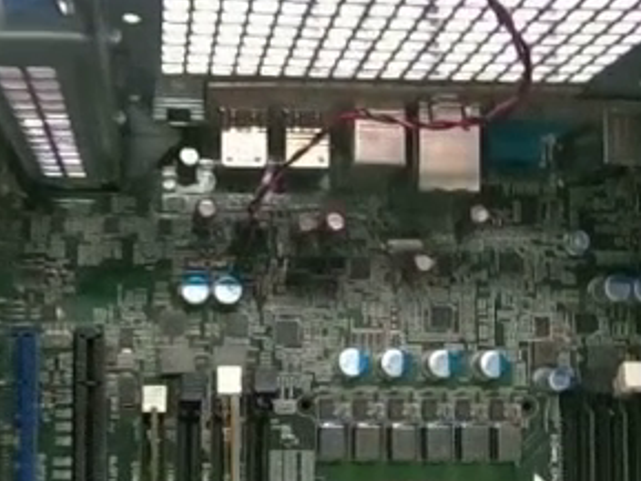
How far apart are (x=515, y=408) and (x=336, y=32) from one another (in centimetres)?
12.7

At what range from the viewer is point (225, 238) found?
26.1cm

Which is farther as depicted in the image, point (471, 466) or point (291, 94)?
point (471, 466)

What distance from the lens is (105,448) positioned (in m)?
0.243

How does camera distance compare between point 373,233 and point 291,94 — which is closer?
point 291,94

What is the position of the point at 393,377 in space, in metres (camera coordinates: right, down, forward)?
(0.021, 0.041, 0.261)

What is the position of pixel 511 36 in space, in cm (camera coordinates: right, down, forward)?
(4.2, -4.5, 21.2)

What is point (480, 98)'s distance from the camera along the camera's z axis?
252 millimetres

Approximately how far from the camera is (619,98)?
0.846 feet

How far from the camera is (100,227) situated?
25.6 centimetres

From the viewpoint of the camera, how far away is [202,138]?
0.257 m

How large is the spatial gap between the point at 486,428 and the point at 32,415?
13.3 cm

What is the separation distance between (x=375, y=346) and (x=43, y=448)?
102 mm

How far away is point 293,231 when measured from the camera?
26.1 cm

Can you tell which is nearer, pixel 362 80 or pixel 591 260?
pixel 362 80

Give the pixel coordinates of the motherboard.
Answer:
(409, 284)

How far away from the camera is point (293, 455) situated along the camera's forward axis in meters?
0.254

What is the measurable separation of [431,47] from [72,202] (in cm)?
11.0
